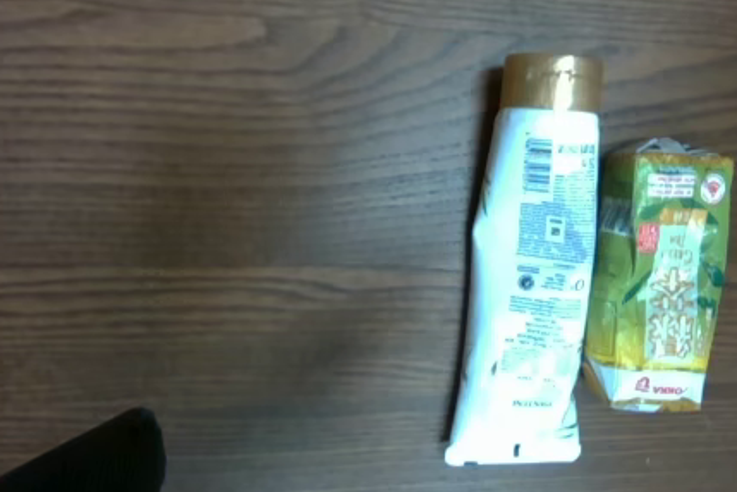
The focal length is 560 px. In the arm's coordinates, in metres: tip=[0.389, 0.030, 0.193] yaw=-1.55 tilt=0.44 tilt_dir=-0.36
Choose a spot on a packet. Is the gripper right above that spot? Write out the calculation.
Packet: at (658, 279)
Spot straight below the gripper: (377, 289)
Error right in the picture ≈ 0.127 m
Error up in the picture ≈ 0.010 m
Picture right, in the arm's axes = (cos(yaw), sin(yaw)) = (cos(-1.55), sin(-1.55)) = (0.021, -1.000)
Picture up, in the arm's axes = (-sin(yaw), cos(yaw)) = (1.000, 0.021)
Move = error right × picture right + error up × picture up = 0.127 × (0.021, -1.000) + 0.010 × (1.000, 0.021) = (0.013, -0.127) m
Target = tip + move = (0.389, 0.030) + (0.013, -0.127) = (0.402, -0.097) m
Length of the move = √(0.013² + (-0.127)²) = 0.128 m
Lined up (within 0.02 m)? 0.128 ≥ 0.02, so no
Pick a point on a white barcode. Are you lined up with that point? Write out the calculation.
White barcode: at (540, 147)
Spot straight below the gripper: (377, 289)
Error right in the picture ≈ 0.071 m
Error up in the picture ≈ 0.071 m
Picture right, in the arm's axes = (cos(yaw), sin(yaw)) = (cos(-1.55), sin(-1.55)) = (0.021, -1.000)
Picture up, in the arm's axes = (-sin(yaw), cos(yaw)) = (1.000, 0.021)
Move = error right × picture right + error up × picture up = 0.071 × (0.021, -1.000) + 0.071 × (1.000, 0.021) = (0.072, -0.070) m
Target = tip + move = (0.389, 0.030) + (0.072, -0.070) = (0.461, -0.040) m
Length of the move = √(0.072² + (-0.070)²) = 0.100 m
Lined up (within 0.02 m)? 0.100 ≥ 0.02, so no
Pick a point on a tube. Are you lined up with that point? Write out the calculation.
Tube: at (514, 429)
Spot straight below the gripper: (377, 289)
Error right in the picture ≈ 0.069 m
Error up in the picture ≈ -0.070 m
Picture right, in the arm's axes = (cos(yaw), sin(yaw)) = (cos(-1.55), sin(-1.55)) = (0.021, -1.000)
Picture up, in the arm's axes = (-sin(yaw), cos(yaw)) = (1.000, 0.021)
Move = error right × picture right + error up × picture up = 0.069 × (0.021, -1.000) + (-0.070) × (1.000, 0.021) = (-0.069, -0.070) m
Target = tip + move = (0.389, 0.030) + (-0.069, -0.070) = (0.320, -0.040) m
Length of the move = √((-0.069)² + (-0.070)²) = 0.098 m
Lined up (within 0.02 m)? 0.098 ≥ 0.02, so no
